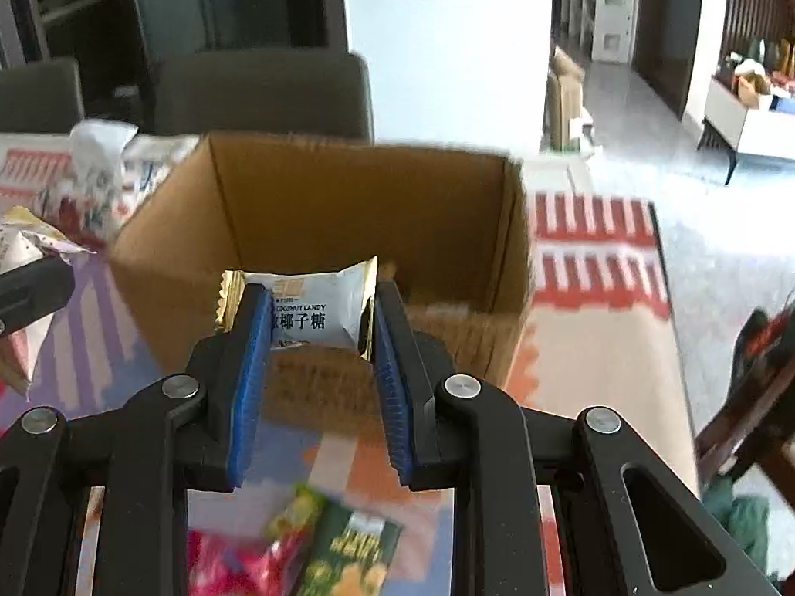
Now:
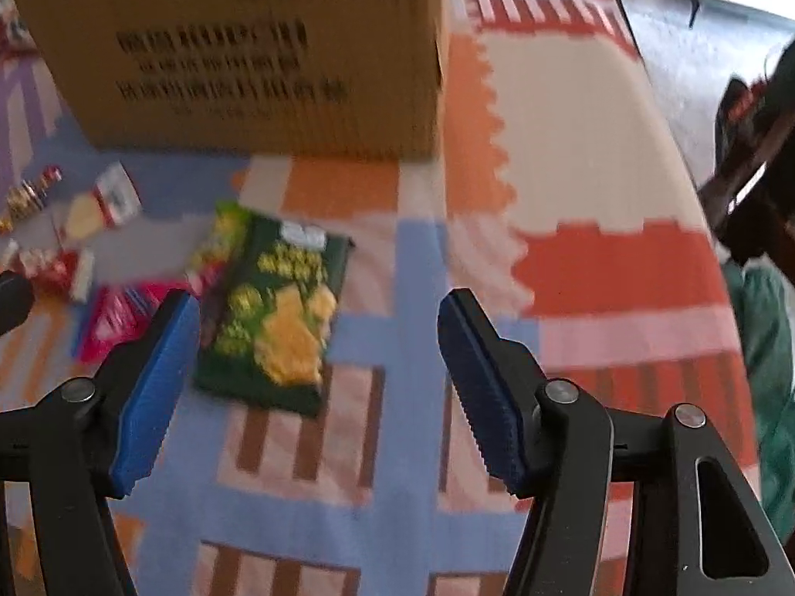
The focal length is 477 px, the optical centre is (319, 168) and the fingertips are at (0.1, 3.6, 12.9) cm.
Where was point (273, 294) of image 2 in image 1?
[340, 568]
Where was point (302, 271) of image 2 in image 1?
[364, 551]
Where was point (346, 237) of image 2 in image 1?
[399, 522]
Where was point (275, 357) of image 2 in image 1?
out of view
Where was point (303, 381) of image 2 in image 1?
out of view
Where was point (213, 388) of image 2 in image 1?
out of view
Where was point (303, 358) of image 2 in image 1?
out of view
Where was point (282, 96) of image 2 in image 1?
[355, 393]
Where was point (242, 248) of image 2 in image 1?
[316, 527]
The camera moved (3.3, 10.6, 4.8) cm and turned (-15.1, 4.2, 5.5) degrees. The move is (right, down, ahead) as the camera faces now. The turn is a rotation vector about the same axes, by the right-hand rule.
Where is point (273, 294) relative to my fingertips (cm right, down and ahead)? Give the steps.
In image 1: (340, 568)
Lens distortion: too large to triangulate
Estimated depth ~ 19.4 cm
Right of the camera ~ -1.9 cm
Down from the camera ~ 5.3 cm
From the fingertips = (right, down, depth) - fingertips = (-1.9, 5.3, 19.4) - (0.1, 3.6, 12.9) = (-2.0, 1.7, 6.5) cm
Between the fingers? no
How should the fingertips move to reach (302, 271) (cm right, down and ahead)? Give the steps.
In image 1: (364, 551)
Lens distortion: too large to triangulate
Estimated depth ~ 20.2 cm
Right of the camera = (x - centre x) * depth / focal length = (302 - 319) * 20.2 / 477 = -0.7 cm
Down from the camera = (y - centre y) * depth / focal length = (271 - 168) * 20.2 / 477 = 4.4 cm
From the fingertips = (right, down, depth) - fingertips = (-0.7, 4.4, 20.2) - (0.1, 3.6, 12.9) = (-0.8, 0.8, 7.3) cm
Between the fingers? no
